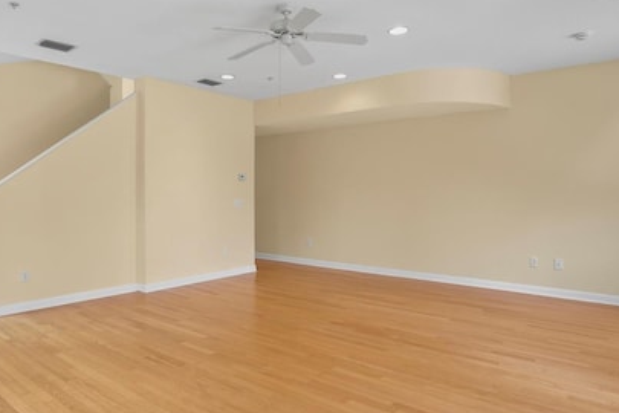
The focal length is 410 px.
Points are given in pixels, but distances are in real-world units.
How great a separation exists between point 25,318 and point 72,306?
55 cm

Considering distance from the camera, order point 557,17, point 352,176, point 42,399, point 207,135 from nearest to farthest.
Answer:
point 42,399 < point 557,17 < point 207,135 < point 352,176

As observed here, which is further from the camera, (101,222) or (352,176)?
(352,176)

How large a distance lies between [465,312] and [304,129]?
4.25 metres

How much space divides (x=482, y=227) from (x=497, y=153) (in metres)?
1.05

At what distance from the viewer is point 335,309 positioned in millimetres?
4874

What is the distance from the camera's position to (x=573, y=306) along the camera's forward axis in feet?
17.4

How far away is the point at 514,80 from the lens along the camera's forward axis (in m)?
5.98

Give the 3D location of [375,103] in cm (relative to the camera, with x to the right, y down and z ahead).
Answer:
(89, -146, 588)

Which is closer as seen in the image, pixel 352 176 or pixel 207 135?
pixel 207 135

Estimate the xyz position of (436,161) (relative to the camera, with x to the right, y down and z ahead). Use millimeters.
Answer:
(1894, -706, 6574)

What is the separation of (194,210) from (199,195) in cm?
25

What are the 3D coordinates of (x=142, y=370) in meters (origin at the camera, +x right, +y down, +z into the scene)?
(-1.26, 1.23, 2.98)

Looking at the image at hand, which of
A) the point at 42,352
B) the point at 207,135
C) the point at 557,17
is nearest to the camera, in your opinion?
the point at 42,352

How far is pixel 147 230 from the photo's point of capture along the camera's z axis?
17.4 feet

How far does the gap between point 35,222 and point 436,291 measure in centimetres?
520

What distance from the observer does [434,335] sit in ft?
13.4

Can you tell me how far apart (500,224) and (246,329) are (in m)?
3.96

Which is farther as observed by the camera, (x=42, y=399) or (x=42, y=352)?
(x=42, y=352)

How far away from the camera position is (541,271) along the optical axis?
231 inches

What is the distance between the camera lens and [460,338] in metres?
4.01

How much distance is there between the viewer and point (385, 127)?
7.01 metres

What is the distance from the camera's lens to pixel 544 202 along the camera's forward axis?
19.1 ft
